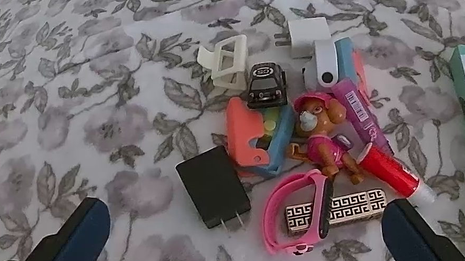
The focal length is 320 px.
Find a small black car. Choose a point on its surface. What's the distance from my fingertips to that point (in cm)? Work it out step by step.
Where the fingertips would meet: pixel (243, 193), depth ≈ 13.1 cm
Small black car: pixel (264, 84), depth ≈ 26.2 cm
Ahead = object depth - fingertip depth = 26.2 - 13.1 = 13.1 cm
Right of the fingertips ≈ 1.7 cm
Down from the fingertips ≈ -5.5 cm
Total distance = √(ahead² + right² + down²) = √(13.1² + 1.7² + (-5.5)²) = 14.3 cm
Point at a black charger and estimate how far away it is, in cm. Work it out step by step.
Position in the image: (212, 187)
Edge pixels: (198, 154), (231, 219)
Size in pixels = √((231 - 198)² + (219 - 154)²) = 73 px
True size ≈ 5.5 cm
Distance from the camera = focal length · true size / size in pixels = 320 · 5.5 / 73 = 24.1 cm
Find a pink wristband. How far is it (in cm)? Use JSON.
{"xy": [294, 213], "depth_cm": 23.1}
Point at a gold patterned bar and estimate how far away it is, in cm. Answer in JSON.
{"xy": [355, 205], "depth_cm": 22.7}
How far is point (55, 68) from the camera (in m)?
0.366
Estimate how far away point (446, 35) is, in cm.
34.1
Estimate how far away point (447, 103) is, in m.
0.286
